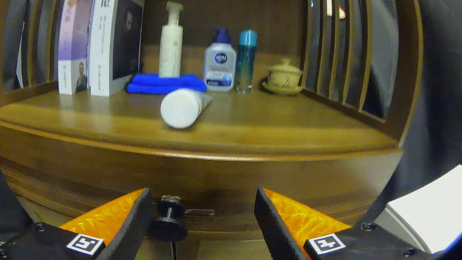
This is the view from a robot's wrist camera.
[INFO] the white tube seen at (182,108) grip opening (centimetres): 4
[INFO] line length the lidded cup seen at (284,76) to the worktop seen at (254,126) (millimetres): 216
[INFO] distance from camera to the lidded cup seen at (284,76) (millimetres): 386
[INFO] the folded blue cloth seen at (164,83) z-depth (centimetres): 33
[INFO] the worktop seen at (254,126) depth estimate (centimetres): 22
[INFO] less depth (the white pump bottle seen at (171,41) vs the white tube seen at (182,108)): white tube
